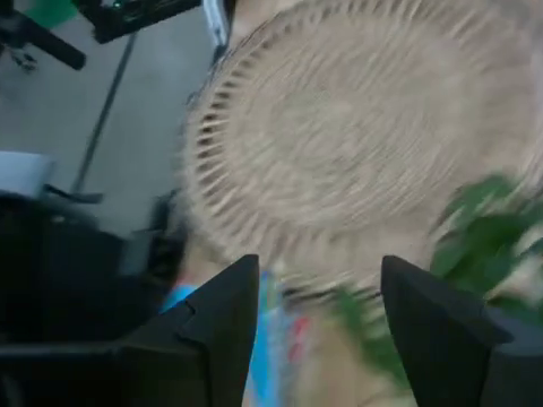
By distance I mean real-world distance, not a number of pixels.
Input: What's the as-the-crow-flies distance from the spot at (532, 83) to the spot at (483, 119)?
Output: Roughly 5.0 centimeters.
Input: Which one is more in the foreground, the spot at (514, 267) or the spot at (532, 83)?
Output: Should be the spot at (514, 267).
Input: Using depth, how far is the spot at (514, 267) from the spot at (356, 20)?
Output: 31.6 centimeters
